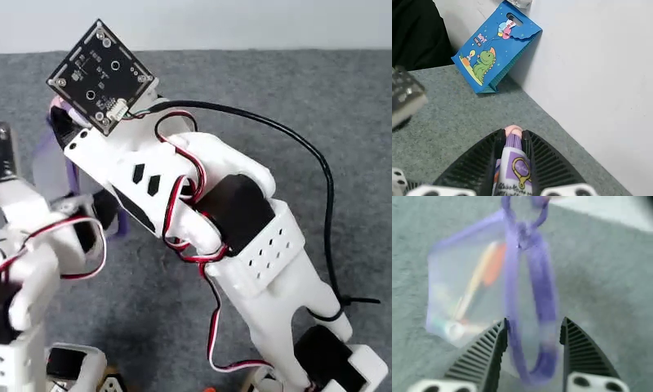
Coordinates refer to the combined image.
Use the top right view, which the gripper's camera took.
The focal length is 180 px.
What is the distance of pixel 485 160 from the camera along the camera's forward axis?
94 mm

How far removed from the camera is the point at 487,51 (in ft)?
1.887

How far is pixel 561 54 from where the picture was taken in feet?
1.641

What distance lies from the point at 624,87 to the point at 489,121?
0.340 meters

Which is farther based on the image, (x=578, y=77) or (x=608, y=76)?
(x=578, y=77)

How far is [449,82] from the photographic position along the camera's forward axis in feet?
1.872

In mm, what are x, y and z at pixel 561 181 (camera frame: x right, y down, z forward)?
(15, 37, 82)

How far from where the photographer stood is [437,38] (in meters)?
0.723

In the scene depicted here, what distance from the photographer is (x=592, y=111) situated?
0.475 m

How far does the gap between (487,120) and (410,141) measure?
0.180 meters

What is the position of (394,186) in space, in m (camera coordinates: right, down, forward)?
(-0.098, 0.065, 0.135)

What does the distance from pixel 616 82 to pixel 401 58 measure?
0.801m

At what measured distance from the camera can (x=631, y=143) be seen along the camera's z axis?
0.421 meters

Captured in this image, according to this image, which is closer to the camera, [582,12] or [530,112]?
[582,12]

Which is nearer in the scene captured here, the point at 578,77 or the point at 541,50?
the point at 578,77

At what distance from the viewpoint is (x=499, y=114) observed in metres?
0.527
